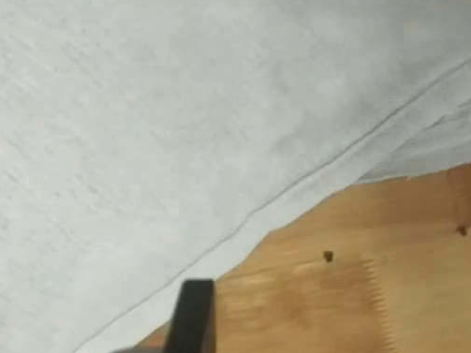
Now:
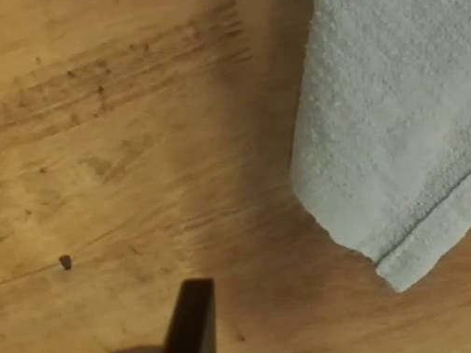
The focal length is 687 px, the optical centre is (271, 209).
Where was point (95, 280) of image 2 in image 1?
out of view
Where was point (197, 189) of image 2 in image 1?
out of view
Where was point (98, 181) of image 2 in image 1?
out of view
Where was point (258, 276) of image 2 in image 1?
out of view
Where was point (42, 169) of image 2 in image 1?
out of view
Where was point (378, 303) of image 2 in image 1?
out of view
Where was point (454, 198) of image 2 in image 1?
out of view
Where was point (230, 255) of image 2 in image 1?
out of view
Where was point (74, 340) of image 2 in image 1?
out of view
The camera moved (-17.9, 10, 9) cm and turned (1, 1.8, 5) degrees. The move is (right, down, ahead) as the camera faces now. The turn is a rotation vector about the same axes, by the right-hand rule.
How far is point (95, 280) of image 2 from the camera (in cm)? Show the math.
Match in image 1: out of view, so can't triangulate
Depth by eye ≈ 28.2 cm
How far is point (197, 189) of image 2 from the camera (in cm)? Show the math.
Match in image 1: out of view, so can't triangulate
Depth by eye ≈ 26.8 cm
